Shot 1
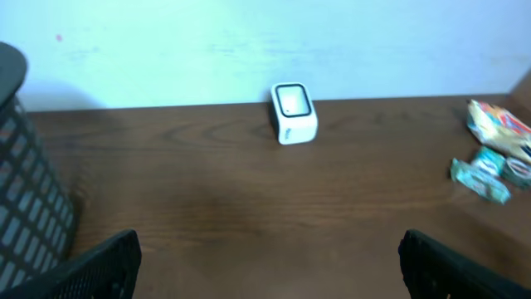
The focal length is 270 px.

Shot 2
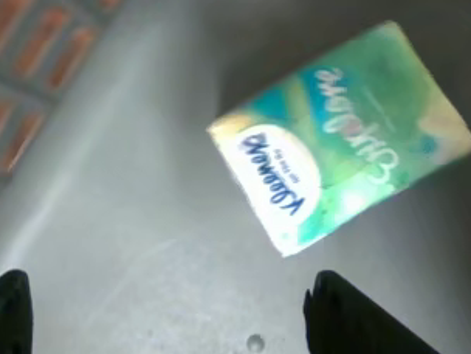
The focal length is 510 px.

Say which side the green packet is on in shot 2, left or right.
right
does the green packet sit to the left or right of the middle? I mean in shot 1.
right
